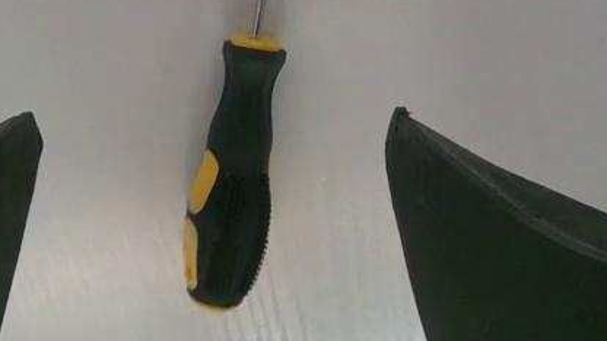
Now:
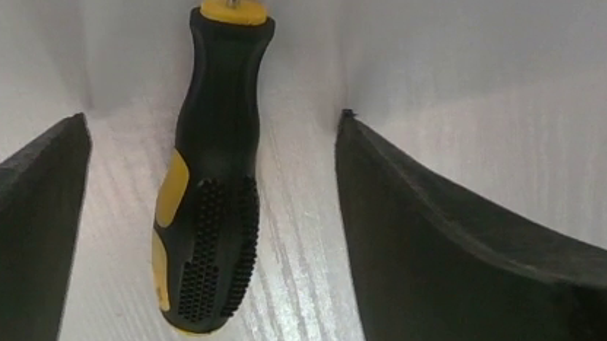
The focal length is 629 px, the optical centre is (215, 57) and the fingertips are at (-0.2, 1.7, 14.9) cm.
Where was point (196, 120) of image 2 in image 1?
[225, 126]
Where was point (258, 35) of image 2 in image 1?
[274, 60]
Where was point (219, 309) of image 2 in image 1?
[238, 284]
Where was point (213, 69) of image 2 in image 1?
[239, 84]
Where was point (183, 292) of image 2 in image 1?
[209, 269]
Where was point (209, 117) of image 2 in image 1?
[235, 123]
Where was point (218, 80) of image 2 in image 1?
[242, 94]
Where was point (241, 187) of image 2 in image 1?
[258, 181]
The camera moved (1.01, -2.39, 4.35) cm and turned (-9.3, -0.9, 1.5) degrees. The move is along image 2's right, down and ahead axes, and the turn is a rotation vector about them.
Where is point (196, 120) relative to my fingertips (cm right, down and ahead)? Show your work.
In image 1: (225, 126)
Lens distortion: small
Corrected for the turn = (225, 126) rotated by (9.3, 0.9, -1.5) degrees = (235, 23)
Shift in y = 23 - 120 = -97 px
Pixels from centre = 23 - 57 = -34 px
Depth = (focal length * move down - pixels from centre * move ahead) / shift = (629 * (-2.39) - (-34) * 4.35) / (-97) = (-1503.31 - (-147.9)) / (-97) = -1355.41 / (-97) = 14.0 cm
Right of the camera = (x - centre x) * depth / focal length = (196 - 215) * 14.0 / 629 = -0.4 cm
Down from the camera = (y - centre y) * depth / focal length = (120 - 57) * 14.0 / 629 = 1.4 cm
Offset = (right, down, depth) - fingertips = (-0.4, 1.4, 14.0) - (-0.2, 1.7, 14.9) = (-0.2, -0.3, -0.9) cm
Would the fingertips close on that exact spot? yes
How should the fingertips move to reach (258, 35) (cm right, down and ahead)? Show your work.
In image 1: (274, 60)
Lens distortion: small
Corrected for the turn = (274, 60) rotated by (9.3, 0.9, -1.5) degrees = (284, -45)
Shift in y = -45 - 35 = -80 px
Pixels from centre = -45 - 57 = -102 px
Depth = (focal length * move down - pixels from centre * move ahead) / shift = (629 * (-2.39) - (-102) * 4.35) / (-80) = (-1503.31 - (-443.7)) / (-80) = -1059.61 / (-80) = 13.2 cm
Right of the camera = (x - centre x) * depth / focal length = (258 - 215) * 13.2 / 629 = 0.9 cm
Down from the camera = (y - centre y) * depth / focal length = (35 - 57) * 13.2 / 629 = -0.5 cm
Offset = (right, down, depth) - fingertips = (0.9, -0.5, 13.2) - (-0.2, 1.7, 14.9) = (1.1, -2.2, -1.7) cm
Would the fingertips close on that exact spot? no
